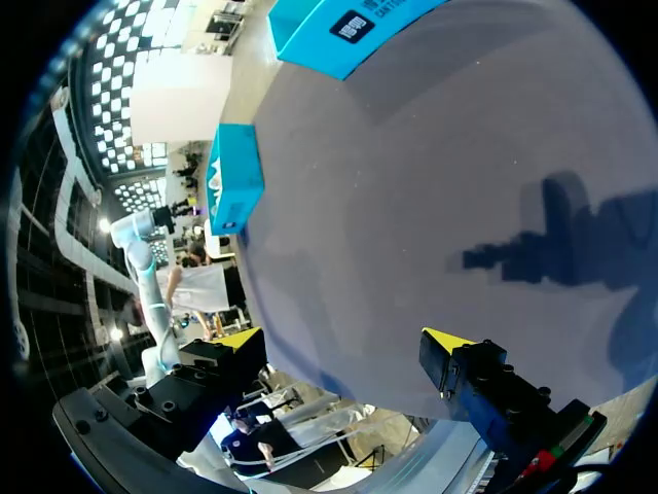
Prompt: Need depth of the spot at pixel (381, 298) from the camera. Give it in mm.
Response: 345 mm.

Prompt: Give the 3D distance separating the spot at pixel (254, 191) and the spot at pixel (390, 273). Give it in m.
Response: 0.506 m.

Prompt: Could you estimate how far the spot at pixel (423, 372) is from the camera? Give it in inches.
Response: 11.7 in.

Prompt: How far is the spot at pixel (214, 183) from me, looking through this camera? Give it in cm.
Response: 77.5 cm.

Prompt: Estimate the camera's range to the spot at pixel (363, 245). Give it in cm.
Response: 35.7 cm.

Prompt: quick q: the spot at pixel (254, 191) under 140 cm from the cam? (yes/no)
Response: Yes.

